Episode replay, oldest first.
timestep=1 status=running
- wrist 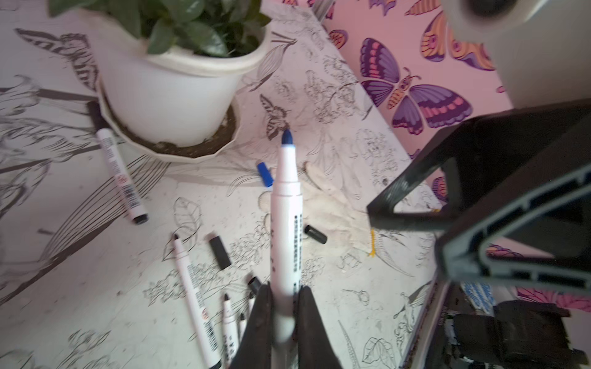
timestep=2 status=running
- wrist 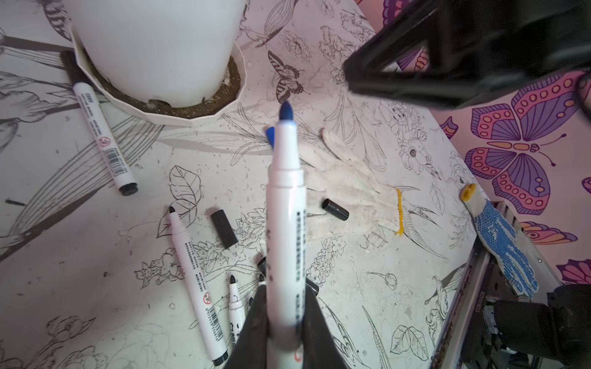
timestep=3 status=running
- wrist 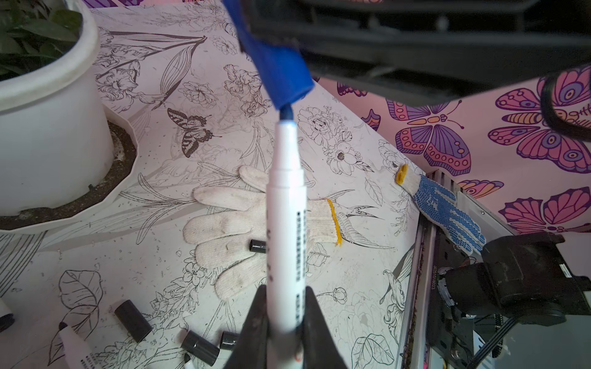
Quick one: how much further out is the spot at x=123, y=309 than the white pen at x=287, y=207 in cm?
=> Compared with the white pen at x=287, y=207, the spot at x=123, y=309 is farther from the lens by 12.0cm.
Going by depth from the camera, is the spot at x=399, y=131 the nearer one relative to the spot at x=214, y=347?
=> No
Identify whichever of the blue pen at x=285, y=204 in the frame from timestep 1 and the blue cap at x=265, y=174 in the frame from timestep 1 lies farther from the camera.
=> Between the blue pen at x=285, y=204 in the frame from timestep 1 and the blue cap at x=265, y=174 in the frame from timestep 1, the greater distance from the camera belongs to the blue cap.
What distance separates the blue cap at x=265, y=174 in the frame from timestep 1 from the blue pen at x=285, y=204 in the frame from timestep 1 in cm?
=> The direct distance between the blue cap at x=265, y=174 in the frame from timestep 1 and the blue pen at x=285, y=204 in the frame from timestep 1 works out to 22.6cm.
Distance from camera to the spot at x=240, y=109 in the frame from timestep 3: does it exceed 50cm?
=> No
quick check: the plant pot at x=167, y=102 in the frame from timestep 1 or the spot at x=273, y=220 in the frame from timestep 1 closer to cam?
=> Measured from the camera, the closer of the plant pot at x=167, y=102 in the frame from timestep 1 and the spot at x=273, y=220 in the frame from timestep 1 is the spot at x=273, y=220 in the frame from timestep 1.
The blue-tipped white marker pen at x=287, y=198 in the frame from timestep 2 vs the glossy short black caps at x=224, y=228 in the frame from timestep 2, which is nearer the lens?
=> Looking at the blue-tipped white marker pen at x=287, y=198 in the frame from timestep 2 and the glossy short black caps at x=224, y=228 in the frame from timestep 2, what sits nearer the lens is the blue-tipped white marker pen.
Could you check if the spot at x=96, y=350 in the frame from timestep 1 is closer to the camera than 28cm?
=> Yes
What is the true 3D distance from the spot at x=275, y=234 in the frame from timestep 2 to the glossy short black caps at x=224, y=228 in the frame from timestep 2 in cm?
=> The distance from the spot at x=275, y=234 in the frame from timestep 2 to the glossy short black caps at x=224, y=228 in the frame from timestep 2 is 14.4cm.
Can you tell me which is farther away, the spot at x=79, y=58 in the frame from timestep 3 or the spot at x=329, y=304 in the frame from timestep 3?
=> Given the spot at x=79, y=58 in the frame from timestep 3 and the spot at x=329, y=304 in the frame from timestep 3, the farther one from the lens is the spot at x=329, y=304 in the frame from timestep 3.
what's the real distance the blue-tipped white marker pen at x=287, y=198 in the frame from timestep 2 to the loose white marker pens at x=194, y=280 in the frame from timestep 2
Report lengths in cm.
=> The actual distance between the blue-tipped white marker pen at x=287, y=198 in the frame from timestep 2 and the loose white marker pens at x=194, y=280 in the frame from timestep 2 is close to 14.9cm.
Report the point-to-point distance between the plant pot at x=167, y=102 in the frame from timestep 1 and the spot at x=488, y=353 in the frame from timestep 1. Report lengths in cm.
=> The spot at x=488, y=353 in the frame from timestep 1 lies at a distance from the plant pot at x=167, y=102 in the frame from timestep 1 of about 53.5cm.
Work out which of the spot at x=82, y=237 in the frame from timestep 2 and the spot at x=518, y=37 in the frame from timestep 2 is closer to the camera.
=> The spot at x=82, y=237 in the frame from timestep 2 and the spot at x=518, y=37 in the frame from timestep 2 differ in depth, and the closer of them is the spot at x=518, y=37 in the frame from timestep 2.
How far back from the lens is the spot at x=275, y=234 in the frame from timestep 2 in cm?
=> Relative to the camera, the spot at x=275, y=234 in the frame from timestep 2 sits at a depth of 6.7cm.
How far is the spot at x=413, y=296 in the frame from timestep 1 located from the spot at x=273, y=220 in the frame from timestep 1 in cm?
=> The direct distance between the spot at x=413, y=296 in the frame from timestep 1 and the spot at x=273, y=220 in the frame from timestep 1 works out to 41.3cm.
